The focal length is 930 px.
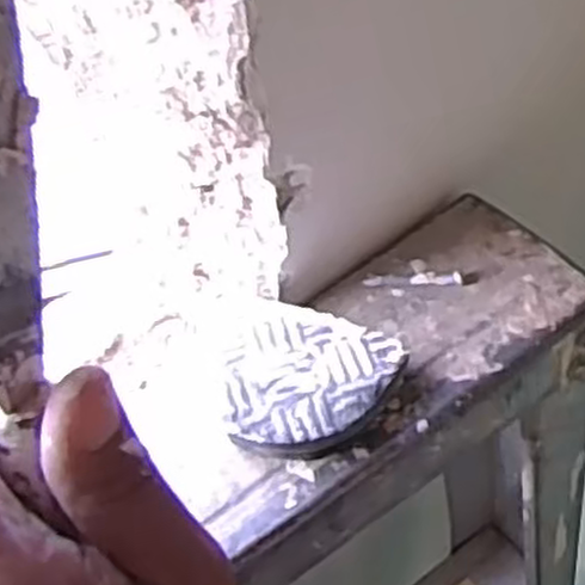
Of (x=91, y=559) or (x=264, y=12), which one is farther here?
(x=264, y=12)

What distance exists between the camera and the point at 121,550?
0.219 meters

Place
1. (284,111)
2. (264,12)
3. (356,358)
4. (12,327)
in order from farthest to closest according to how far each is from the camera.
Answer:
(356,358), (284,111), (264,12), (12,327)

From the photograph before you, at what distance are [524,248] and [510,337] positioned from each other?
0.141 ft

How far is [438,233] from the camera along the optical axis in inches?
14.60

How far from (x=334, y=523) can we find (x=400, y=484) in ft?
0.092

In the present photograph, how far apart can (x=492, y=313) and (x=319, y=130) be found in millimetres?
97

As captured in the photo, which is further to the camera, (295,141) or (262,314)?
(262,314)

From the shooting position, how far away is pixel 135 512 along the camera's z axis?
0.218m

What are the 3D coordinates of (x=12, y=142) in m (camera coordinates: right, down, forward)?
(-0.054, -0.029, 0.186)

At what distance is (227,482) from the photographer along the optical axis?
12.22 inches

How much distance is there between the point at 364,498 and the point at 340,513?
0.42 inches

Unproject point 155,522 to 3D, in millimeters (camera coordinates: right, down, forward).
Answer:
(-33, 55, 220)

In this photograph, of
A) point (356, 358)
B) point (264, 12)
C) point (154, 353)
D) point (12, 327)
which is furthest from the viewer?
point (154, 353)

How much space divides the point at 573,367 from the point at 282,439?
12.4cm

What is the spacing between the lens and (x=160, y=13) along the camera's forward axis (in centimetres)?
27.3

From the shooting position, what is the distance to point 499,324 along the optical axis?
1.105 feet

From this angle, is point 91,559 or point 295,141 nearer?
point 91,559

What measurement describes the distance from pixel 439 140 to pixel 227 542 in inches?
6.93

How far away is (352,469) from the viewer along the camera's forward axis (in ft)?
1.010

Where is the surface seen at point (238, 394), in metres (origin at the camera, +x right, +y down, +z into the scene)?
(-0.018, 0.035, 0.316)

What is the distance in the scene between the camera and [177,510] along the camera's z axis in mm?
227

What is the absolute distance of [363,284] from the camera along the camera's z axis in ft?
1.173
